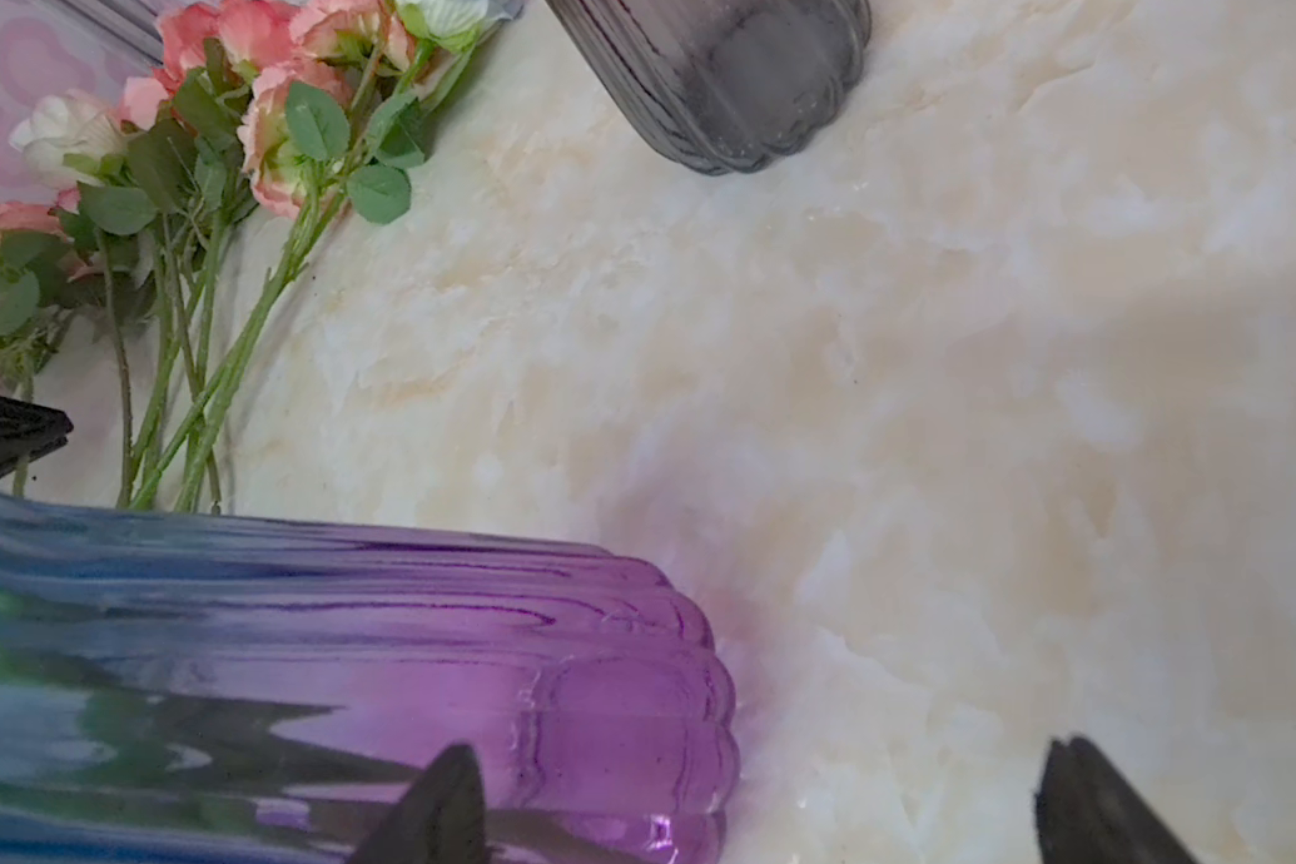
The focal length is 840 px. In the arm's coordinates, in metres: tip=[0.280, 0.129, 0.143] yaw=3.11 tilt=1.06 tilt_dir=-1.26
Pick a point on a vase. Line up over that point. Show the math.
Vase: pixel (241, 700)
Going straight down, the gripper lands at: (1045, 794)
Gap right in the picture ≈ -0.097 m
Gap up in the picture ≈ 0.014 m
Picture right, in the arm's axes = (cos(yaw), sin(yaw)) = (cos(3.11), sin(3.11)) = (-1.000, 0.032)
Picture up, in the arm's axes = (-sin(yaw), cos(yaw)) = (-0.032, -1.000)
Move = gap right × picture right + gap up × picture up = -0.097 × (-1.000, 0.032) + 0.014 × (-0.032, -1.000) = (0.097, -0.017) m
Goal = tip + move = (0.280, 0.129) + (0.097, -0.017) = (0.377, 0.112) m
Distance to move = √(0.097² + (-0.017)²) = 0.098 m
Lined up to begin with (within 0.02 m)? 0.098 ≥ 0.02, so no
